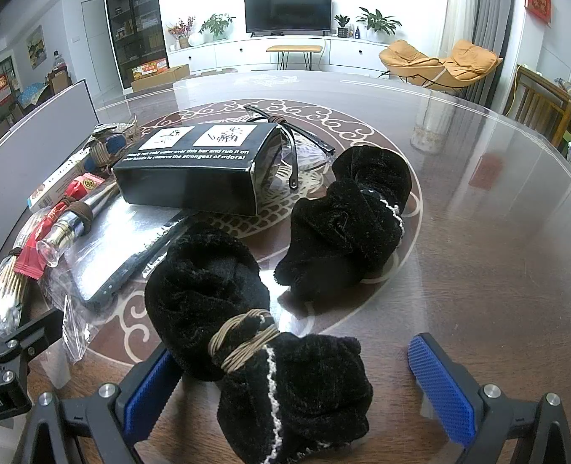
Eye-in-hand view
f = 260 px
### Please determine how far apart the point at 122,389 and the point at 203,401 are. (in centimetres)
3.9 cm.

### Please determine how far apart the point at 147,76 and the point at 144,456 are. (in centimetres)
346.7 cm.

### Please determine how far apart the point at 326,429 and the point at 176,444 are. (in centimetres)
6.5 cm.

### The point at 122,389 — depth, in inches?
2.2 in.

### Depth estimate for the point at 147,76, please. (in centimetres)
240.8 cm.

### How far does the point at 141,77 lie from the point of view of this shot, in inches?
94.5 in.

